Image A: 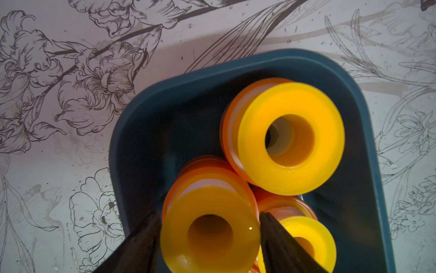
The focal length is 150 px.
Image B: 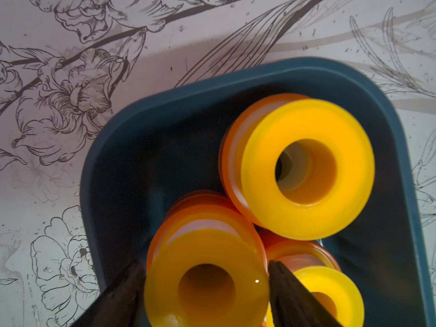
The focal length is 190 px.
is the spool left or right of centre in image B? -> right
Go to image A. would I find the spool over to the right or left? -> right
